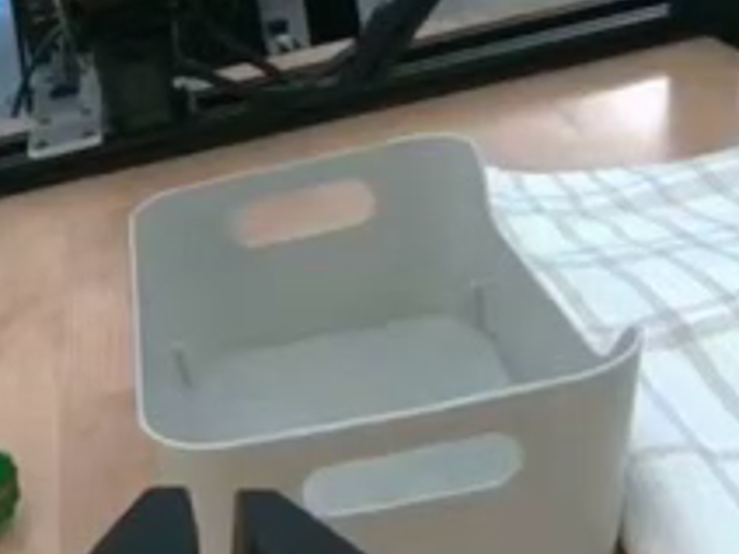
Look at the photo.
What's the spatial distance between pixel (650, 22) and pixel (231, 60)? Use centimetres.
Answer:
Approximately 26.3 cm.
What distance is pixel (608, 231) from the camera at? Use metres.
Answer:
Looks like 0.517 m.
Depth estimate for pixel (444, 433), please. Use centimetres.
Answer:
That's 29.7 cm.
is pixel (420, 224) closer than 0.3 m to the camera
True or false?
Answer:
False
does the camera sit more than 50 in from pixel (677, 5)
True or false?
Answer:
False
